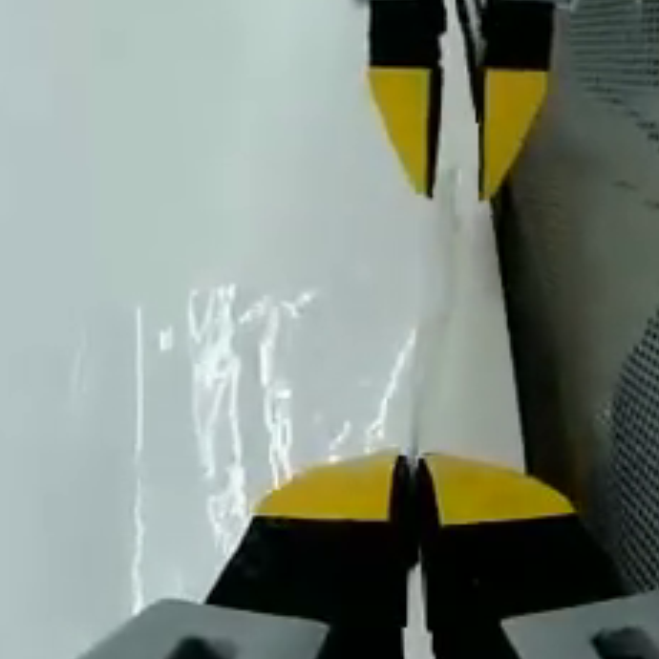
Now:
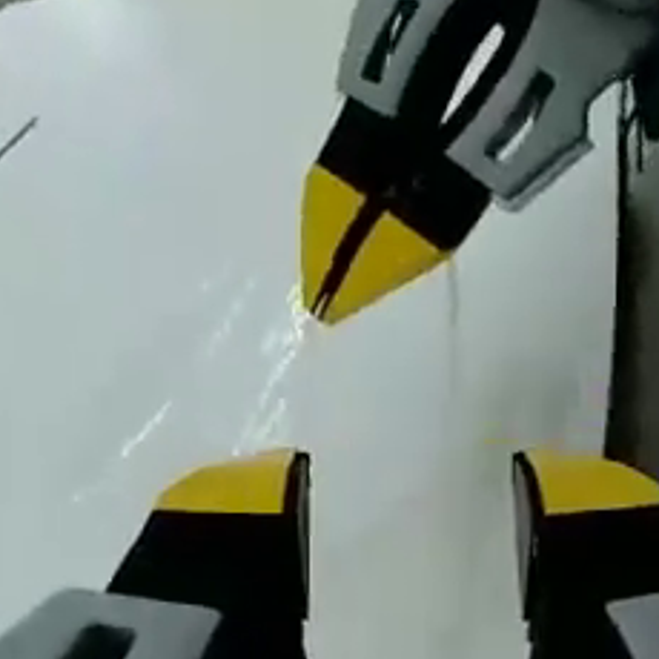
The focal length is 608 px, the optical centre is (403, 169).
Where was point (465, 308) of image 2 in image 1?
[328, 195]
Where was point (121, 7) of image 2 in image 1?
out of view
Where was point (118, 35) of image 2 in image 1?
out of view
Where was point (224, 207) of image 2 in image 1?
[71, 150]
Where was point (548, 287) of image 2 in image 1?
hidden
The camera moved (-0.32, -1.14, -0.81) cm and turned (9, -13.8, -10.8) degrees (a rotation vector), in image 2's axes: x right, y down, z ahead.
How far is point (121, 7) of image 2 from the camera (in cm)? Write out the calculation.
Same point in image 1: out of view, so can't triangulate
Depth ≈ 84.8 cm
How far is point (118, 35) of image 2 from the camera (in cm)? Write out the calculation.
Same point in image 1: out of view, so can't triangulate
Depth ≈ 74.3 cm
